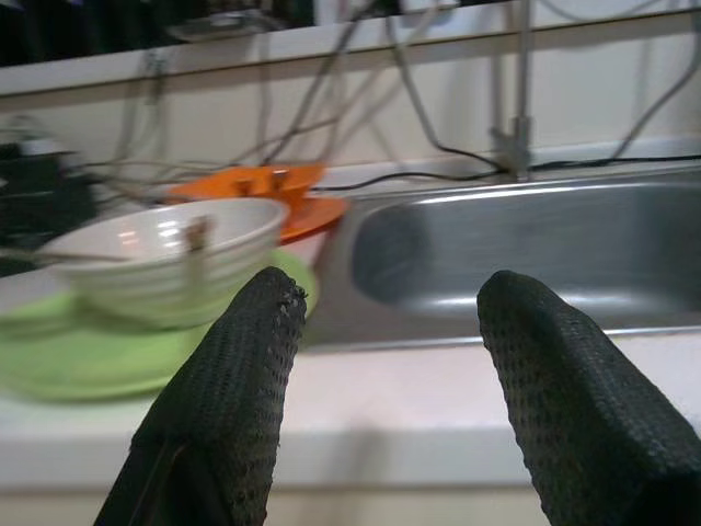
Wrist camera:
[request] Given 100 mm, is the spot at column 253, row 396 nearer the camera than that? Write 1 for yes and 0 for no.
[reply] 1
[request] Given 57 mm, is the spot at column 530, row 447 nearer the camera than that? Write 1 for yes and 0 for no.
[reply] 0
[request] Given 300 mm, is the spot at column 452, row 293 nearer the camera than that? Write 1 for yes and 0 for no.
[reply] 0
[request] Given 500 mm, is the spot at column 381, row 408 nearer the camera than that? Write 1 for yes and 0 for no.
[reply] 1
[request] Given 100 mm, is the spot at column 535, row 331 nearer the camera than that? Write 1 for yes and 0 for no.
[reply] 1
